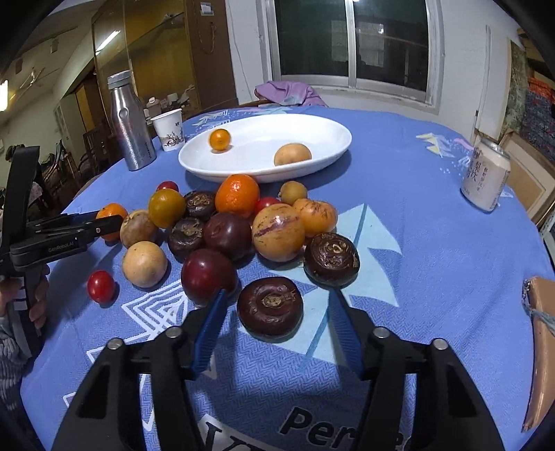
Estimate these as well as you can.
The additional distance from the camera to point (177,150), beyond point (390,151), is 8.2 centimeters.
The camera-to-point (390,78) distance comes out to 95.5 centimeters.
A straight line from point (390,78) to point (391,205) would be 137.7 centimeters long.
